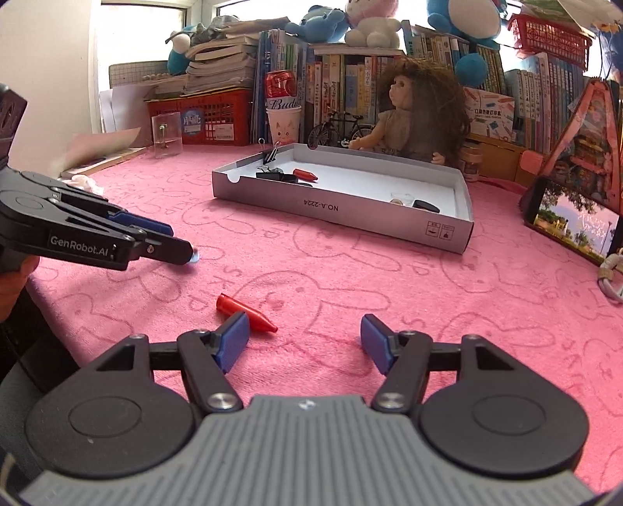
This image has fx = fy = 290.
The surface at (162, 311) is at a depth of 0.181 m.
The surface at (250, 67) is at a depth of 0.603 m.
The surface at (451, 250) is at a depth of 0.258 m.
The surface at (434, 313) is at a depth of 0.188 m.
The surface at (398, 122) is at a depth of 0.490 m.
